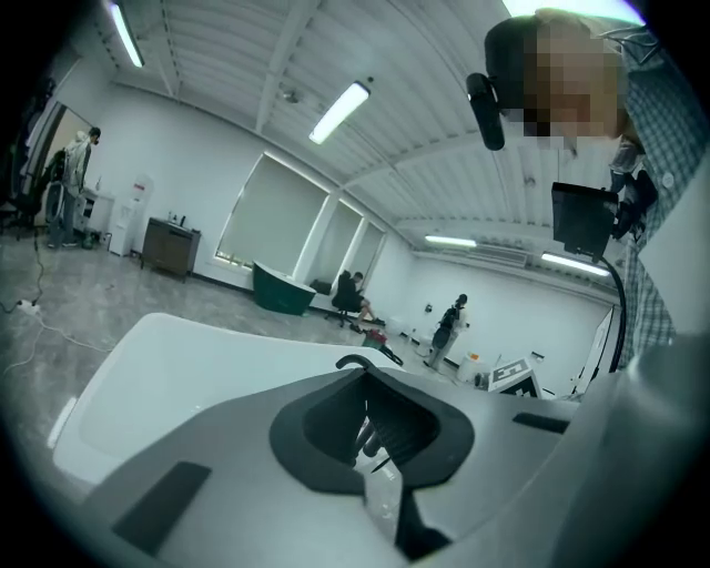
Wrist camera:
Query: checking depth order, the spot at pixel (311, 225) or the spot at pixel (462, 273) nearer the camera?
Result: spot at pixel (311, 225)
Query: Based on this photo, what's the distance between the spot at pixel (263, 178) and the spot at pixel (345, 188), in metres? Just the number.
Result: 1.70
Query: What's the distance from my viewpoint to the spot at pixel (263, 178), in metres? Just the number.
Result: 2.70
